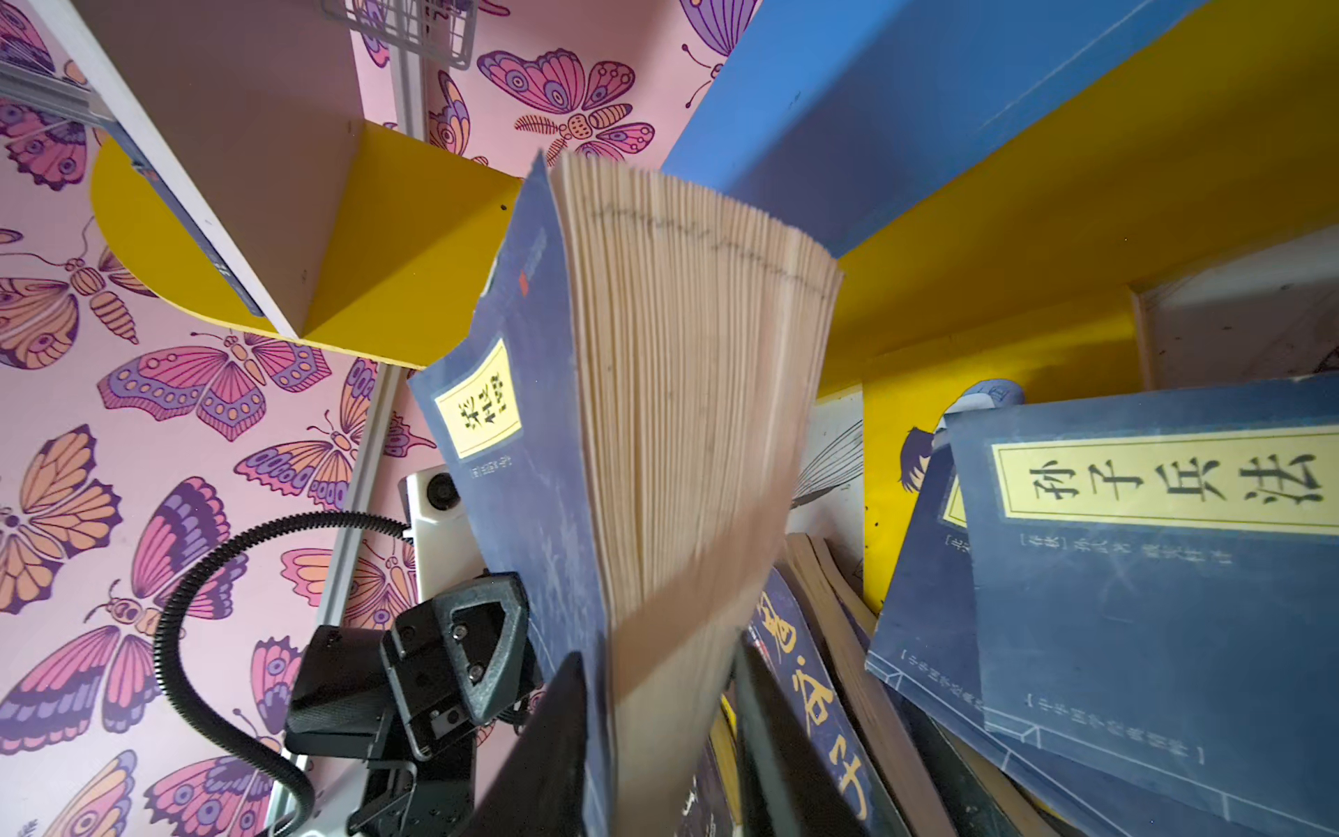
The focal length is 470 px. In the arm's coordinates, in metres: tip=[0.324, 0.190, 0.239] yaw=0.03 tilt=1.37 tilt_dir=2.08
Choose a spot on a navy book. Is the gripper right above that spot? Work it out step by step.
Navy book: at (1155, 507)
Spot straight below the gripper: (652, 677)
Gap right in the image ≈ 0.029 m
Gap up in the image ≈ 0.051 m
Image right, in the arm's axes = (cos(yaw), sin(yaw)) = (cos(0.03), sin(0.03)) = (1.000, 0.030)
Image up, in the arm's axes = (-sin(yaw), cos(yaw)) = (-0.030, 1.000)
Move = gap right · image right + gap up · image up = 0.029 · (1.000, 0.030) + 0.051 · (-0.030, 1.000) = (0.027, 0.052) m
Goal = tip + move = (0.324, 0.190) + (0.027, 0.052) = (0.351, 0.242) m
Length of the move = √(0.027² + 0.052²) = 0.059 m
Lined up (within 0.02 m)? 0.059 ≥ 0.02, so no
